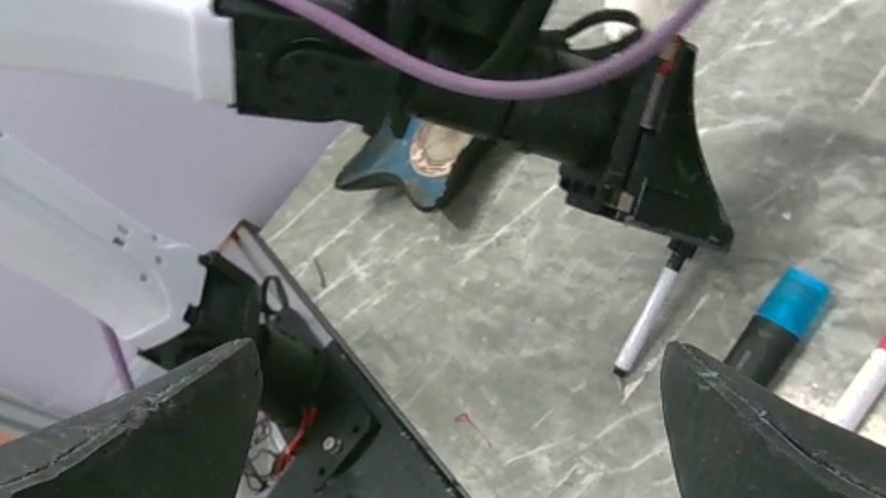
* **left/right shift for the blue marker located at (x=789, y=312):** right: 16.5 cm
* **range to the blue marker located at (x=789, y=312):** 38.3 cm
